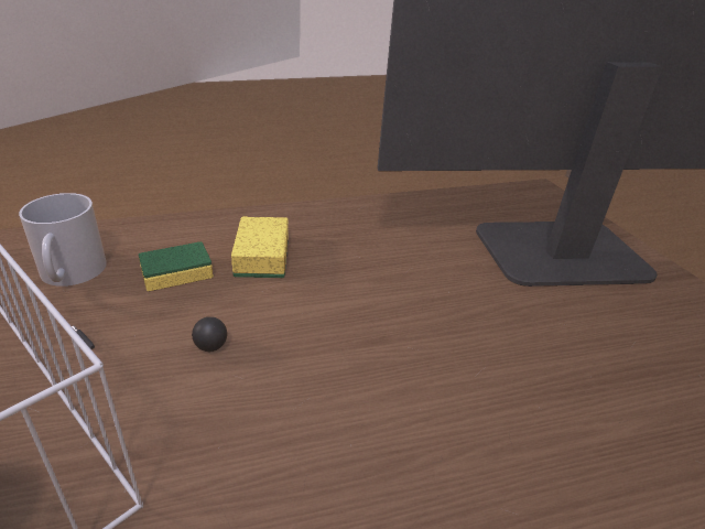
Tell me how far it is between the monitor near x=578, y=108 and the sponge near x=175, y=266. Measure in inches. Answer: 22.2 in.
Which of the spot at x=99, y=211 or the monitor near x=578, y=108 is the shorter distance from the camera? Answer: The monitor near x=578, y=108.
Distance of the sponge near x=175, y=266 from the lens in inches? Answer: 25.9 in.
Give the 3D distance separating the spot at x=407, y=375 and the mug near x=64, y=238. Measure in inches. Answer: 18.0 in.
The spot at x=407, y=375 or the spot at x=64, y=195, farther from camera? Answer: The spot at x=64, y=195.
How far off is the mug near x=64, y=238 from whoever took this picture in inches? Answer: 24.3 in.
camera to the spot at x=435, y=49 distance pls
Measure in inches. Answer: 23.9 in.
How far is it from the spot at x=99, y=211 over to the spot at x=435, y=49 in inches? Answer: 88.5 in.
